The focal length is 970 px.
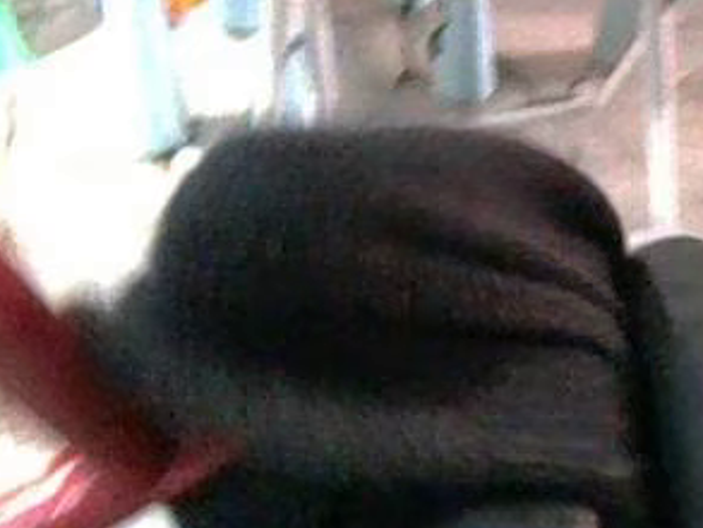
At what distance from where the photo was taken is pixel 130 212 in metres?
1.19

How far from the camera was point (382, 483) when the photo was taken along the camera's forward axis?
0.06 meters

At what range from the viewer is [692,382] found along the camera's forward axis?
0.07 metres

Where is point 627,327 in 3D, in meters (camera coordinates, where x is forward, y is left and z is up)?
(0.073, -0.021, -0.005)

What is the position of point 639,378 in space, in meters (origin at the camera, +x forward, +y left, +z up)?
(0.069, -0.021, -0.009)

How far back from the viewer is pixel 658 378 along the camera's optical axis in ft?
0.22

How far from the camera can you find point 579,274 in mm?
70

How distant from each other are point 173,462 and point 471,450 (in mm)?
21

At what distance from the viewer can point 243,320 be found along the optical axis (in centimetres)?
6.4

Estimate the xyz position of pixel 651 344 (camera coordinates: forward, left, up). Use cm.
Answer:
(7.1, -2.3, -0.6)

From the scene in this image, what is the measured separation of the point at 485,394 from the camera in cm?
6.4

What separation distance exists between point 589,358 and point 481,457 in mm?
12

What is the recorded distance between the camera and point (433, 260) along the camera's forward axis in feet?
0.22

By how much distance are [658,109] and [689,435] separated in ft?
2.97

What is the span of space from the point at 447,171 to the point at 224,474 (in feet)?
0.08

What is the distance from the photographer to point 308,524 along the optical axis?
0.07 m
